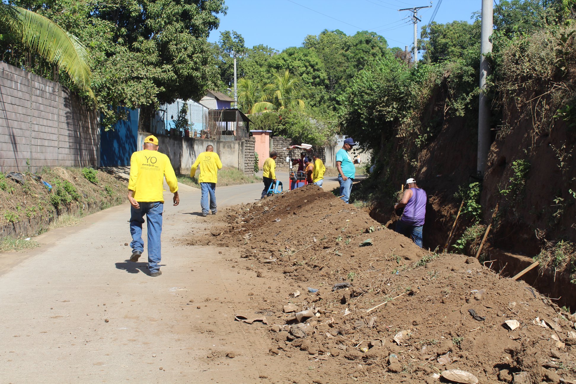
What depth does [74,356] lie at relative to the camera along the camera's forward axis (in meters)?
4.13

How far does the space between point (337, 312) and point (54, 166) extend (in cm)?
1098

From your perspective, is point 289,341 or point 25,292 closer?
point 289,341

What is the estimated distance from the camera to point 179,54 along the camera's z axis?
22.5 m

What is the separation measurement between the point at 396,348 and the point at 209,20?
22.8 metres

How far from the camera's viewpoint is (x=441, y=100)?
40.3 feet

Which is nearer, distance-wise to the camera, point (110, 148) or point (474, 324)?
point (474, 324)

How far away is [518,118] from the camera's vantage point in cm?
861

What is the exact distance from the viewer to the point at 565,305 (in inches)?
230

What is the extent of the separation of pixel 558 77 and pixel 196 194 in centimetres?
1474

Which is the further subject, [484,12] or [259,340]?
[484,12]

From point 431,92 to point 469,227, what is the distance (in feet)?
16.7

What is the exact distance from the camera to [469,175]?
973cm

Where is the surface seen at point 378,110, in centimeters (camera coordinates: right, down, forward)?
(282, -256, 1522)

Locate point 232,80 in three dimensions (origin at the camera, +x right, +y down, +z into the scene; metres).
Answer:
(-7.71, -15.40, 67.31)

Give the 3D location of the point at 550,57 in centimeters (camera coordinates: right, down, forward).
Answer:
(418, -215, 778)

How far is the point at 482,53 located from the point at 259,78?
163ft

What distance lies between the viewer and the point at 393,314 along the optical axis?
4.73 metres

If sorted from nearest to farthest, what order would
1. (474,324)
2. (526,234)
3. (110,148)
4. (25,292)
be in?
(474,324) < (25,292) < (526,234) < (110,148)

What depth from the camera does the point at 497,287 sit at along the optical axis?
468 centimetres

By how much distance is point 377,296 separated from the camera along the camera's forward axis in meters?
5.23

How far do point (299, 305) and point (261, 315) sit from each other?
1.68ft

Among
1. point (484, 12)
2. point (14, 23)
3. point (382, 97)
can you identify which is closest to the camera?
point (484, 12)
